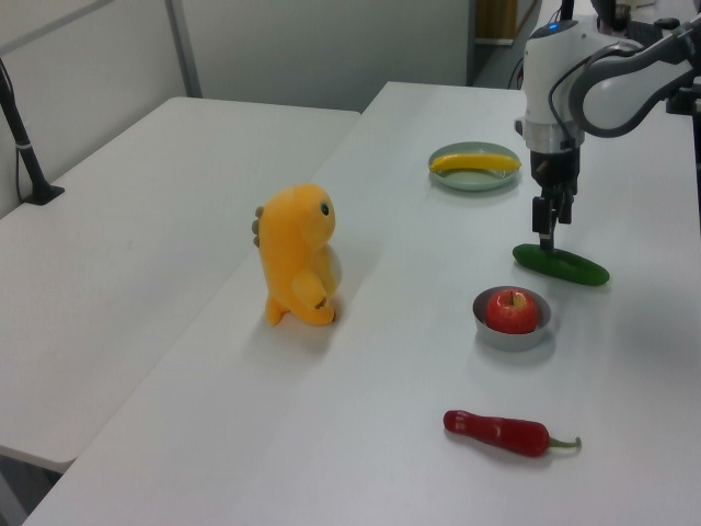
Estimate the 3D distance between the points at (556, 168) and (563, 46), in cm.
18.7
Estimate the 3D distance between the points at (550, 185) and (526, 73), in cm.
18.1
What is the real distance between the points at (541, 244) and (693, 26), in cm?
40.0
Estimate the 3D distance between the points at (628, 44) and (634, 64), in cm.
11.3
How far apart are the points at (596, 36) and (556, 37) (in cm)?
5.9
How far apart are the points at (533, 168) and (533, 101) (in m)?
0.115
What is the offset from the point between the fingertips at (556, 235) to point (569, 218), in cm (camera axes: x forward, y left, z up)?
2.0, -2.7, 2.9
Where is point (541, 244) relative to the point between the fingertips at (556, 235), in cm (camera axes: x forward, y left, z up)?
-4.1, 3.8, -1.8
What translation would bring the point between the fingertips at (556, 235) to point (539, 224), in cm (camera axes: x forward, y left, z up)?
-5.5, 4.6, 1.5
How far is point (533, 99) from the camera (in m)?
0.996
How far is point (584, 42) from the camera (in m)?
0.943
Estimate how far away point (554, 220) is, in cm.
107.8
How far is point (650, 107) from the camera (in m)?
0.866
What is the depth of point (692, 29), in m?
0.810
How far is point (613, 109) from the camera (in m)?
0.867
